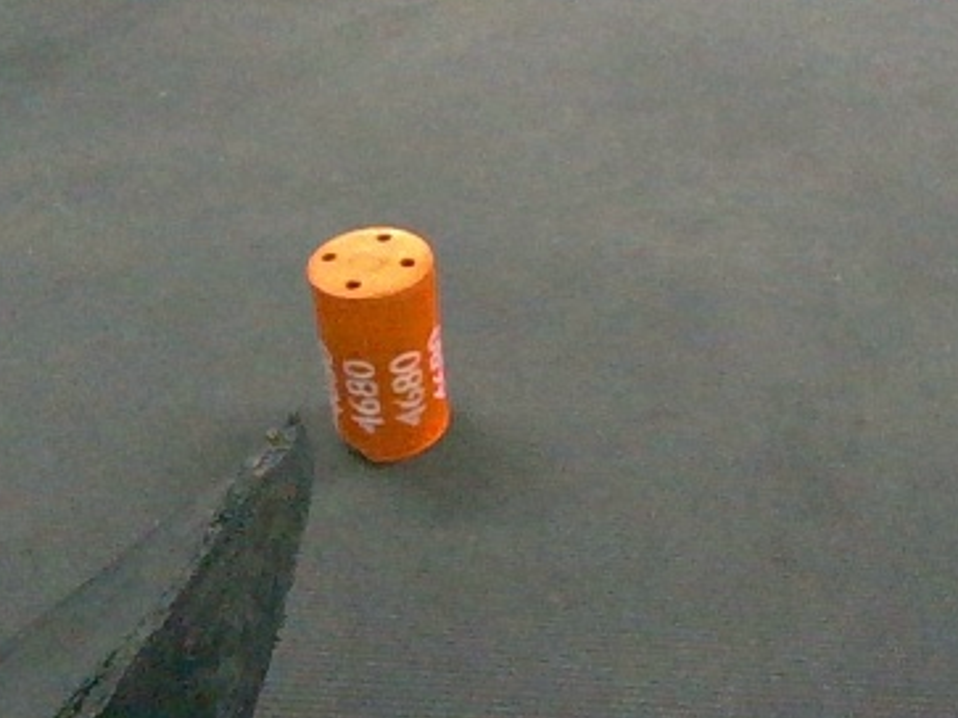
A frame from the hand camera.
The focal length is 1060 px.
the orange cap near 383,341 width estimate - 4.2 centimeters
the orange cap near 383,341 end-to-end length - 9.1 centimeters
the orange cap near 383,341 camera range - 38.0 centimeters
